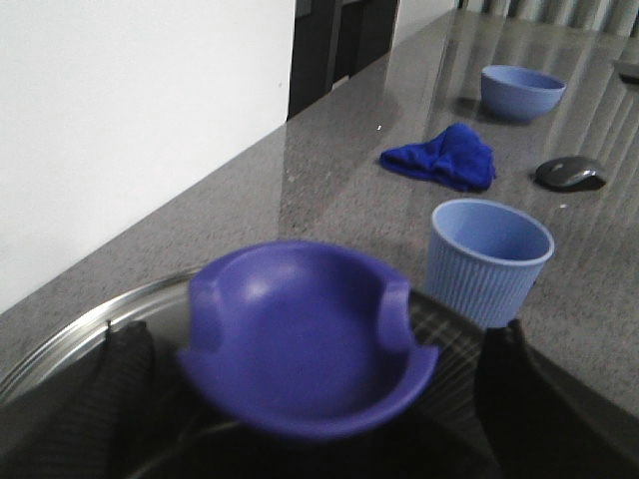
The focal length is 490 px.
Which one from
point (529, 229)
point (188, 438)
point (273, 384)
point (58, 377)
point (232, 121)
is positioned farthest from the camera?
point (232, 121)

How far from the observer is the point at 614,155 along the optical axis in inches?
31.88

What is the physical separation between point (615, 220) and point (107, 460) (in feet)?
2.171

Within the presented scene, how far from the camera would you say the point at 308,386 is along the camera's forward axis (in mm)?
107

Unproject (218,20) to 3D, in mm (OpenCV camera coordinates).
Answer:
(-105, -205, 510)

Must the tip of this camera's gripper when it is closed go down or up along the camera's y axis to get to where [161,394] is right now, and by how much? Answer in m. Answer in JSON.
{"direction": "down", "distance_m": 0.033}

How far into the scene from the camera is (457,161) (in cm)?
65.3

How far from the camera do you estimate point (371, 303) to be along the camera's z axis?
127 mm

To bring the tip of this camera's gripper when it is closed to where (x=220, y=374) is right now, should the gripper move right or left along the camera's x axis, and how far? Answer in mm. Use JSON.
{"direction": "left", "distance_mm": 20}

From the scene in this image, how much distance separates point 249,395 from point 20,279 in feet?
1.112

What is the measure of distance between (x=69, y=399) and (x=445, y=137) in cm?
66.1

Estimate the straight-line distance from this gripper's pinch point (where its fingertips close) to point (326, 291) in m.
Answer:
0.020

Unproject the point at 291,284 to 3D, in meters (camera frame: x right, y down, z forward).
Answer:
(-0.008, 0.018, 0.131)

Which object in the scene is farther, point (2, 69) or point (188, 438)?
point (2, 69)

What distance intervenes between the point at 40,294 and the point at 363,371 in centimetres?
35.3

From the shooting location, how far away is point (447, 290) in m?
0.342

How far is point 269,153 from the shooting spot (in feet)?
2.169

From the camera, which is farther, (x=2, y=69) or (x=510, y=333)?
(x=2, y=69)

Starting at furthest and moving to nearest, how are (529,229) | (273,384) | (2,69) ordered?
(529,229)
(2,69)
(273,384)

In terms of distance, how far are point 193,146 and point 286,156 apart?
0.527 feet

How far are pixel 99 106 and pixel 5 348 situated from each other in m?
0.188

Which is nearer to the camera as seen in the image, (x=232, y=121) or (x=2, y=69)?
(x=2, y=69)

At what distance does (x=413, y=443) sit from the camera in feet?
0.497

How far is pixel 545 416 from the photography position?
88 mm

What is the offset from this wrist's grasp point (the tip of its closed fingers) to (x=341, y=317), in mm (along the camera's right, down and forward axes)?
(6, -8, 9)

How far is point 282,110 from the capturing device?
2.421 feet

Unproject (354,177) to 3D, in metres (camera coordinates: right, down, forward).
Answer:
(0.045, -0.055, 0.635)
